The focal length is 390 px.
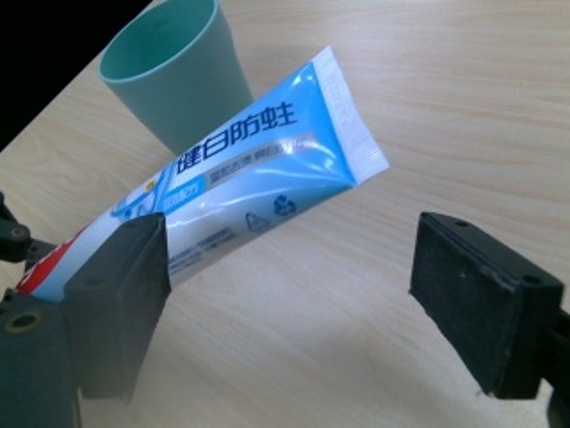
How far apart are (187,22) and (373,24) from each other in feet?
0.52

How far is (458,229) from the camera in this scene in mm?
92

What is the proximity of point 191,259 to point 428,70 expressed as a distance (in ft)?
0.76

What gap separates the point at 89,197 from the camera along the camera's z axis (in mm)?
337

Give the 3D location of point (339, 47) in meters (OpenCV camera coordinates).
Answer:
(0.045, -0.140, 0.329)

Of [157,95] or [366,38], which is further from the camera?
[366,38]

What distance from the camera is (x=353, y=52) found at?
318mm

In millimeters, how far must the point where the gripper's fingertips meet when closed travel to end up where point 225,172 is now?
28

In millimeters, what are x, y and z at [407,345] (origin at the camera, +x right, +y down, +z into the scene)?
(56, 60, 183)

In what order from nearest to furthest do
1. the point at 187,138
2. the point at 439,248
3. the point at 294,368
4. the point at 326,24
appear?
the point at 439,248
the point at 294,368
the point at 187,138
the point at 326,24

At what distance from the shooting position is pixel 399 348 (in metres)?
0.18

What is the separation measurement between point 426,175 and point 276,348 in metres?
0.13

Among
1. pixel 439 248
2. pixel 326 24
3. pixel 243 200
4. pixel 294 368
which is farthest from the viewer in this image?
pixel 326 24

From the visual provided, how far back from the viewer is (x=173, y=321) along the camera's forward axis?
231mm

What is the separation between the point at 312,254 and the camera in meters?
0.23

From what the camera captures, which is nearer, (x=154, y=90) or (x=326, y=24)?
(x=154, y=90)

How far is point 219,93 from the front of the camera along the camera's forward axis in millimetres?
236

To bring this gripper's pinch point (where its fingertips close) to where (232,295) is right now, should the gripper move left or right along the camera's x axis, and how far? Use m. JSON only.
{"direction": "left", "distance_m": 0.032}

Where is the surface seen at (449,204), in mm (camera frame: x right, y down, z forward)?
(88, -5, 216)

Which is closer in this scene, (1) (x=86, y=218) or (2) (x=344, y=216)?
(2) (x=344, y=216)

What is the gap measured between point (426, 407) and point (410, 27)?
0.27 meters

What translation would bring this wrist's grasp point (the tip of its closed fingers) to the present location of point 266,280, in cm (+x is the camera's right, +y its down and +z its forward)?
(-1.2, 3.3, 11.4)

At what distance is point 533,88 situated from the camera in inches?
9.45

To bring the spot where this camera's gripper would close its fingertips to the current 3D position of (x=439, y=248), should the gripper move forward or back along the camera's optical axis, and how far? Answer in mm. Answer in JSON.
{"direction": "back", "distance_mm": 20}

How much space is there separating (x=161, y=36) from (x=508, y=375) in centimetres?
28.4

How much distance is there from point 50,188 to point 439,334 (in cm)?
36.8

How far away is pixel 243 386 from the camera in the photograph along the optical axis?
0.643ft
